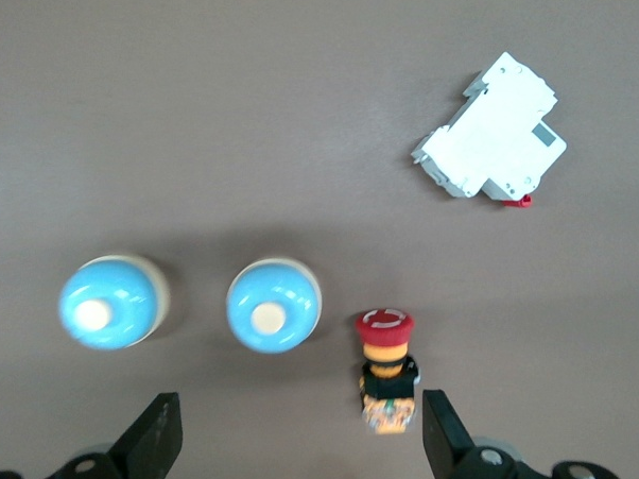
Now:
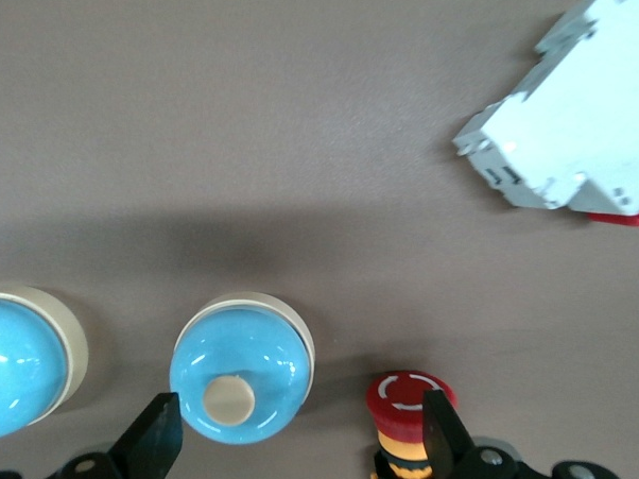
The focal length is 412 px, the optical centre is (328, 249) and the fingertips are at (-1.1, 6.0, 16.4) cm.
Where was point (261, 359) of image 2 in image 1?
[287, 296]
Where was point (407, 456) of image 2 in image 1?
[382, 357]
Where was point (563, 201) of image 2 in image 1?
[474, 192]
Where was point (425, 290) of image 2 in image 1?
[395, 253]
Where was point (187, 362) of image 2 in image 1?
[240, 296]
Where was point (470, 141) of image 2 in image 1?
[419, 155]
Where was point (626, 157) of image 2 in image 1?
[512, 164]
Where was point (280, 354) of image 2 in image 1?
[300, 292]
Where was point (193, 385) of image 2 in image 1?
[245, 309]
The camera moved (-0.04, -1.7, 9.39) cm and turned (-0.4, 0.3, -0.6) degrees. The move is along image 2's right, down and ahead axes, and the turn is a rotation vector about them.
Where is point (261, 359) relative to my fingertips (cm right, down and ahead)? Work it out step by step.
Same point in image 1: (287, 296)
Lens distortion: small
Corrected for the turn = (287, 296) rotated by (0.4, -0.3, 0.6) degrees = (284, 293)
Shift in y = 293 - 359 = -66 px
Pixels from centre = 293 - 249 = 44 px
Depth = (focal length * move down - pixels from centre * move ahead) / shift = (412 * (-1.7) - 44 * 9.39) / (-66) = (-700.4 - 413.16) / (-66) = -1113.56 / (-66) = 16.9 cm
Right of the camera = (x - centre x) * depth / focal length = (261 - 328) * 16.9 / 412 = -2.7 cm
Down from the camera = (y - centre y) * depth / focal length = (359 - 249) * 16.9 / 412 = 4.5 cm
From the fingertips = (right, down, depth) - fingertips = (-2.7, 4.5, 16.9) - (-1.1, 6.0, 16.4) = (-1.6, -1.5, 0.5) cm
Would the fingertips close on that exact spot? maybe
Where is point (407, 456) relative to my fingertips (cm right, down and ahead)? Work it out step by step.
Same point in image 1: (382, 357)
Lens distortion: small
Corrected for the turn = (382, 357) rotated by (0.4, -0.3, 0.6) degrees = (379, 354)
Shift in y = 354 - 456 = -102 px
Pixels from centre = 354 - 249 = 105 px
Depth = (focal length * move down - pixels from centre * move ahead) / shift = (412 * (-1.7) - 105 * 9.39) / (-102) = (-700.4 - 985.95) / (-102) = -1686.35 / (-102) = 16.5 cm
Right of the camera = (x - centre x) * depth / focal length = (407 - 328) * 16.5 / 412 = 3.2 cm
Down from the camera = (y - centre y) * depth / focal length = (456 - 249) * 16.5 / 412 = 8.3 cm
From the fingertips = (right, down, depth) - fingertips = (3.2, 8.3, 16.5) - (-1.1, 6.0, 16.4) = (4.3, 2.3, 0.1) cm
Would the fingertips close on that exact spot? no
